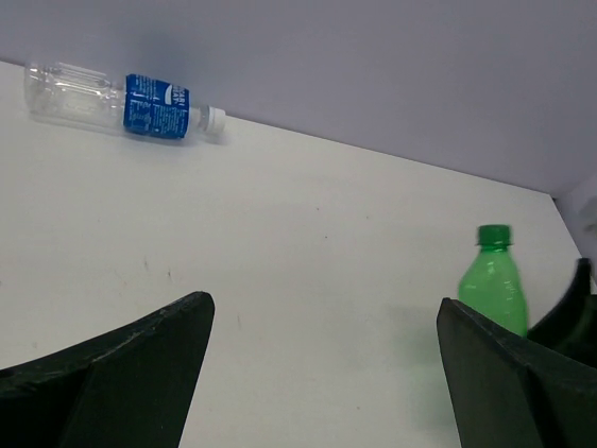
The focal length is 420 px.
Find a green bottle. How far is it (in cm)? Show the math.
Position in the image: (490, 289)
Endpoints: (458, 290), (518, 277)
Apparent size = sqrt((518 - 458)**2 + (290 - 277)**2) = 61 px
Actual size ~ 5.4 cm
Depth = focal length * actual size / apparent size = 420 * 5.4 / 61 = 37.2 cm
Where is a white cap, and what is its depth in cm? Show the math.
Position in the image: (216, 116)
Endpoints: (214, 134), (218, 109)
Apparent size = sqrt((218 - 214)**2 + (134 - 109)**2) = 25 px
Actual size ~ 3.2 cm
Depth = focal length * actual size / apparent size = 420 * 3.2 / 25 = 53.8 cm
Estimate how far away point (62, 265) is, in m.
0.394
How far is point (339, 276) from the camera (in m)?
0.543
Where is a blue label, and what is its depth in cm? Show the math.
Position in the image: (156, 105)
Endpoints: (151, 135), (161, 80)
Apparent size = sqrt((161 - 151)**2 + (135 - 80)**2) = 56 px
Actual size ~ 6.4 cm
Depth = focal length * actual size / apparent size = 420 * 6.4 / 56 = 48.0 cm
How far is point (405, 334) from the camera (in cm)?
54.3
